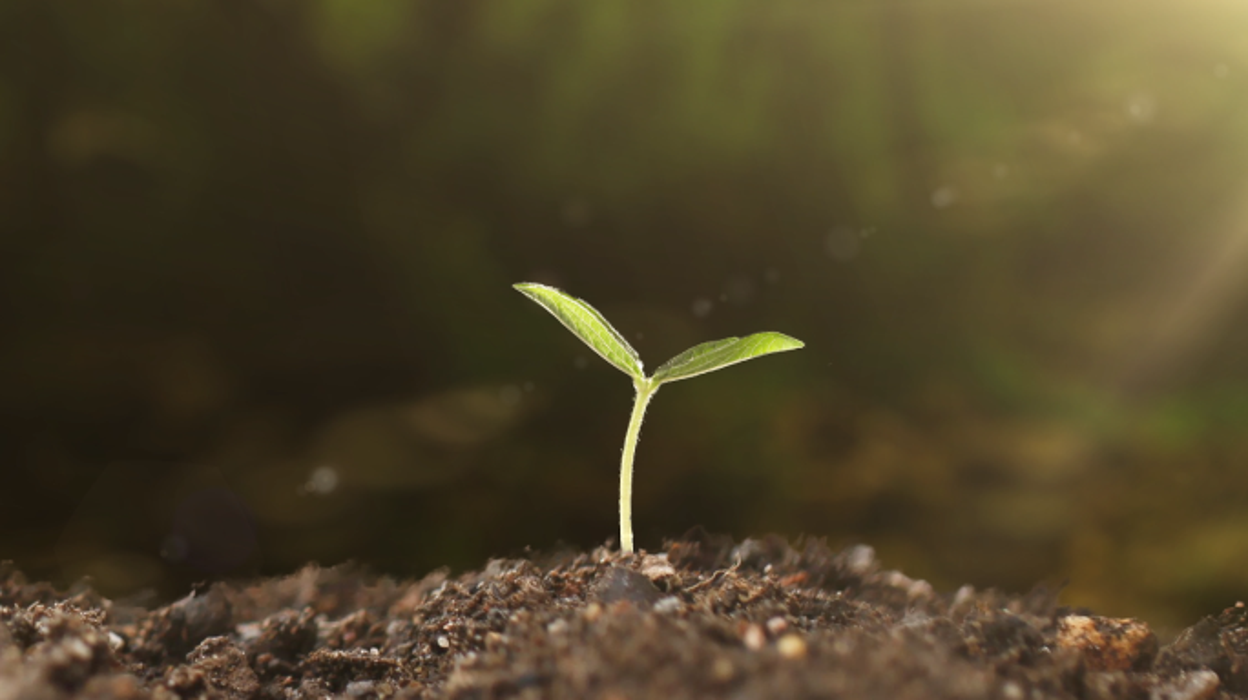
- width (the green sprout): 49 mm
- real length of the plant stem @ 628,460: 30 mm
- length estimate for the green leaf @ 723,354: 25 mm
